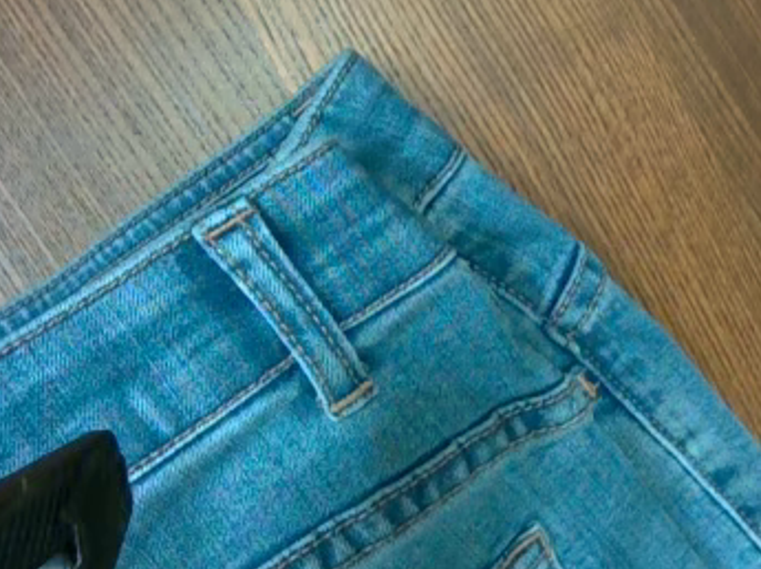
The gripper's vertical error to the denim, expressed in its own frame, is 74mm down.
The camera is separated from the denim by 190mm.
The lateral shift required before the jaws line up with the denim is 27mm to the right.
